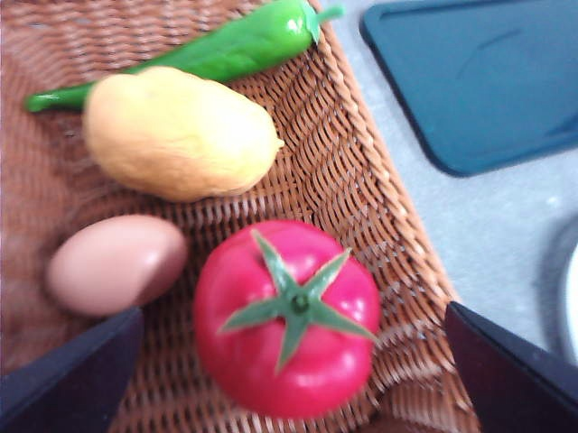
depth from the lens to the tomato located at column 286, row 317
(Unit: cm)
15.0 cm.

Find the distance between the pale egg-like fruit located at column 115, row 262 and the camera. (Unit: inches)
About 7.2 in from the camera.

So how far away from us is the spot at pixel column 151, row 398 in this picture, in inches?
It's about 7.7 in away.

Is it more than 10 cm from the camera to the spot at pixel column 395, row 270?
yes

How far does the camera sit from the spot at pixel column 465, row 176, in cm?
Around 28.9 cm.

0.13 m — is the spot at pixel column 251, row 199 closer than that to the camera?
no

